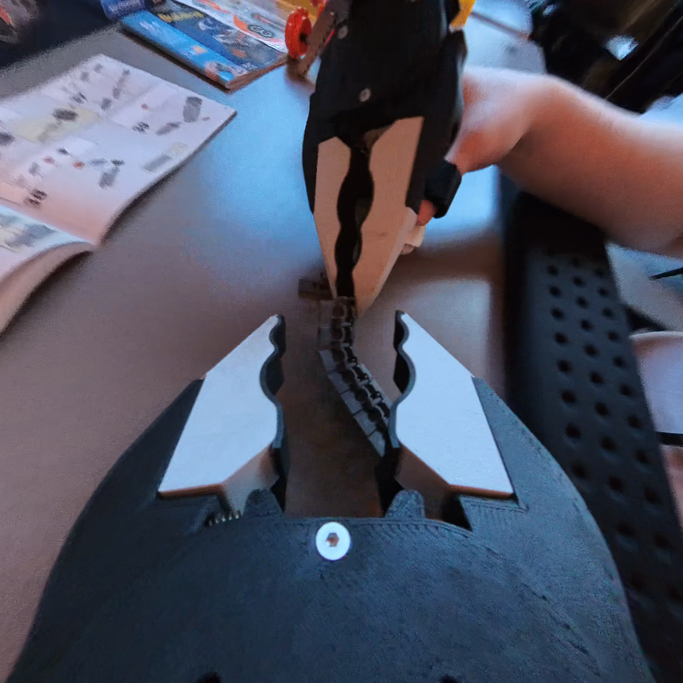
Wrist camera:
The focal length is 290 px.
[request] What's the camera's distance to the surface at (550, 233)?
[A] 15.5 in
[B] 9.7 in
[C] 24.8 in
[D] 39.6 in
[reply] [B] 9.7 in
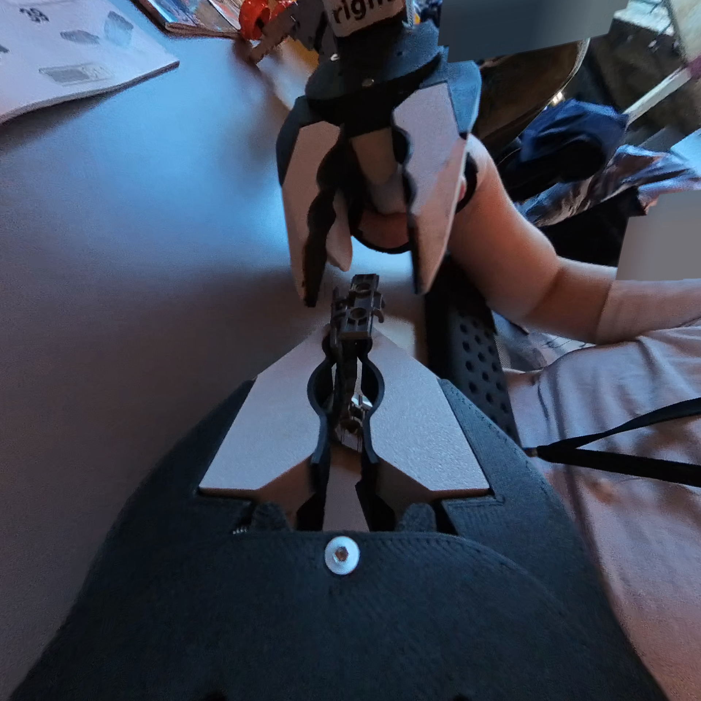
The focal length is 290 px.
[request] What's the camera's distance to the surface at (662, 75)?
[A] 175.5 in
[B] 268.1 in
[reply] [A] 175.5 in
